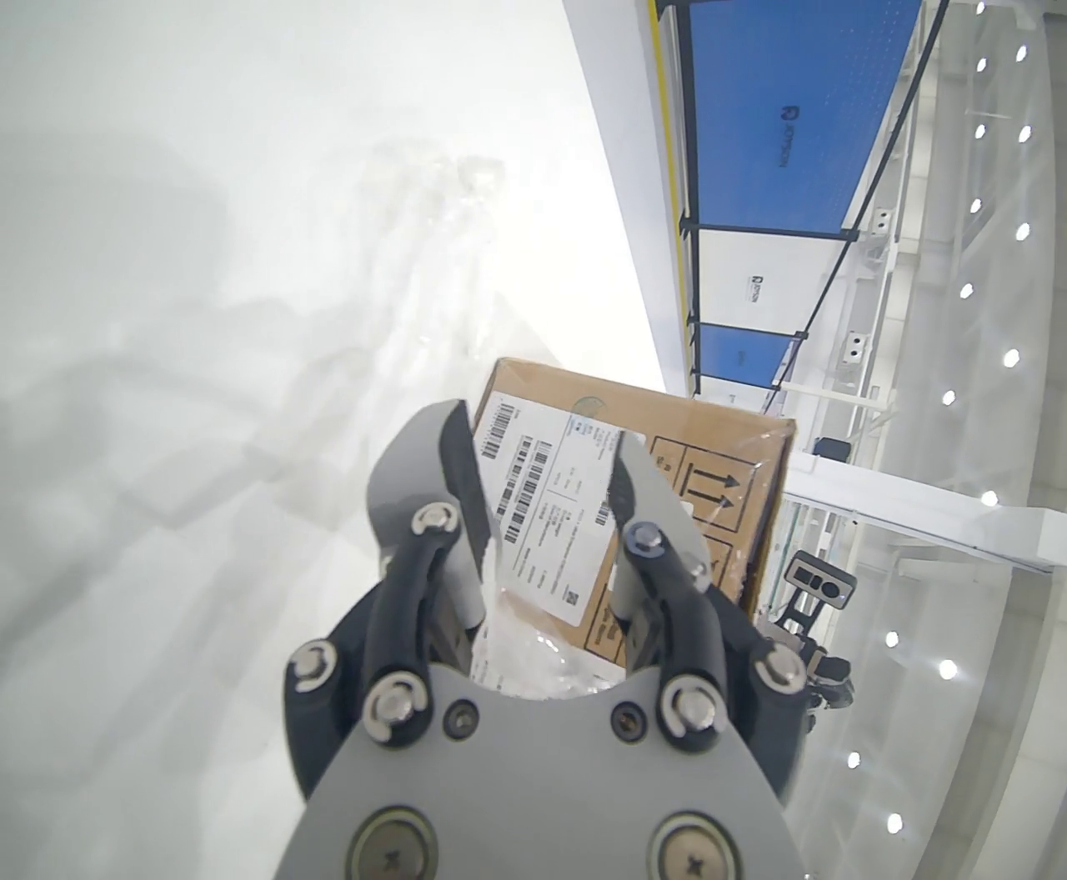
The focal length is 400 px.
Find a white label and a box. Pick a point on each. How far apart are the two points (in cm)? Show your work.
White label: at (546, 462), depth ≈ 21.6 cm
Box: at (546, 426), depth ≈ 22.1 cm
Difference in the image plane ≈ 2.0 cm
Depth difference = 22.1 - 21.6 = 0.5 cm
Straight-line distance = √(difference in the image plane² + depth difference²) = √(2.0² + 0.5²) = 2.1 cm
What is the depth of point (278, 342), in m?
0.13
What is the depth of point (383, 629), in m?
0.07
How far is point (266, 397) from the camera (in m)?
0.13
